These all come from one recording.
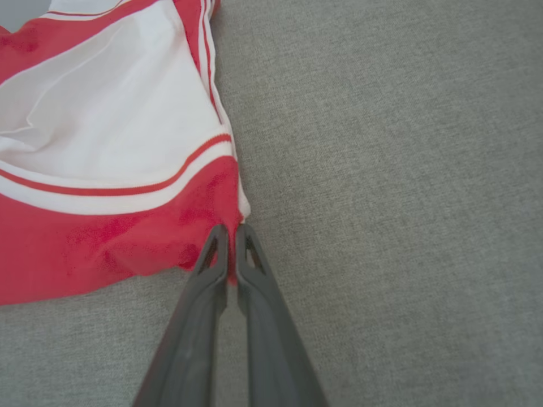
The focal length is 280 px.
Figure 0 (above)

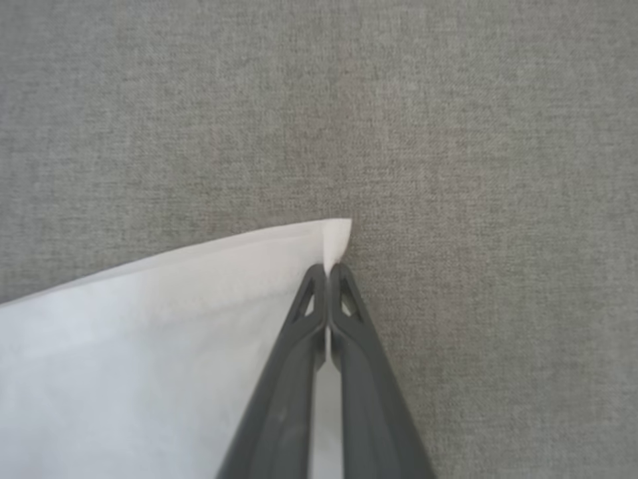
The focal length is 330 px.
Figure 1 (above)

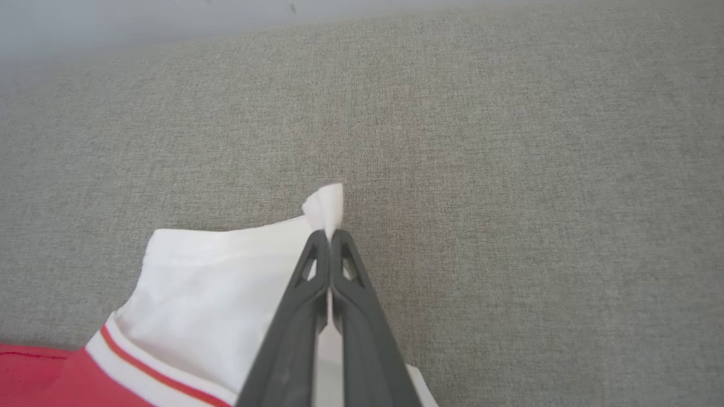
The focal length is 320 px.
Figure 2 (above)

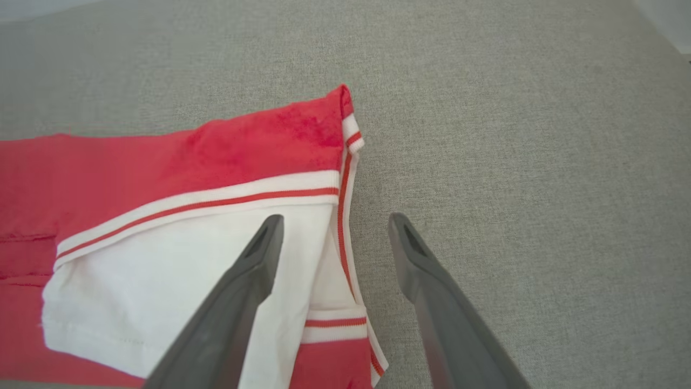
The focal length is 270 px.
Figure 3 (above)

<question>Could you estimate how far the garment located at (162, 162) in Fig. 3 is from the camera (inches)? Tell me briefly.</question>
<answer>I'd say 6.1 inches.</answer>
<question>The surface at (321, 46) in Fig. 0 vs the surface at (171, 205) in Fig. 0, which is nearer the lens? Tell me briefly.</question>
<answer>The surface at (171, 205) in Fig. 0, I think.</answer>
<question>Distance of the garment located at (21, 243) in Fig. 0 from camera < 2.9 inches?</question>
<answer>Nope.</answer>
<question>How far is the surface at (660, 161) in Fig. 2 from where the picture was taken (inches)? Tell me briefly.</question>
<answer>Close to 6.4 inches.</answer>
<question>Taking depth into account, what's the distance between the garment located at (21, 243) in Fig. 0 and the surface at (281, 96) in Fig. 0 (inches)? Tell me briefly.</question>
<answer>Straight line: 6.2 inches.</answer>
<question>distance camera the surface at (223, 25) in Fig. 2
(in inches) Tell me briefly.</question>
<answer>The surface at (223, 25) in Fig. 2 sits about 14.7 inches away.</answer>
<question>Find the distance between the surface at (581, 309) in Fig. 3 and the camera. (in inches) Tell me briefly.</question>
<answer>It's 5.7 inches away.</answer>
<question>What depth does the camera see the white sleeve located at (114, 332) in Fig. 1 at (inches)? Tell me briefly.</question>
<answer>Somewhere near 4.0 inches.</answer>
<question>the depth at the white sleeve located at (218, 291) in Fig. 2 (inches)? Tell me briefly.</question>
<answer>Depth: 5.6 inches.</answer>
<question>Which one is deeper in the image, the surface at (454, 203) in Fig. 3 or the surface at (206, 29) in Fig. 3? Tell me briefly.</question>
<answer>My answer is the surface at (206, 29) in Fig. 3.</answer>
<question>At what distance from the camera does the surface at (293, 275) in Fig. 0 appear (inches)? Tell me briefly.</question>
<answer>Approximately 4.8 inches.</answer>
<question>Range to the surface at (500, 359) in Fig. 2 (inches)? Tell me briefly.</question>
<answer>I'd say 5.2 inches.</answer>
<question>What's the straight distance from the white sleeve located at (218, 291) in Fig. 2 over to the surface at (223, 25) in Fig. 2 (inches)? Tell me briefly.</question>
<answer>Straight line: 14.3 inches.</answer>
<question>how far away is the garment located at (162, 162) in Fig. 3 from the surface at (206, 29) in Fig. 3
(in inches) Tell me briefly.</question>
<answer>approx 6.6 inches</answer>
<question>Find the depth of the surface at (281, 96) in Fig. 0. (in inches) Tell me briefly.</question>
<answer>The surface at (281, 96) in Fig. 0 sits about 6.1 inches away.</answer>
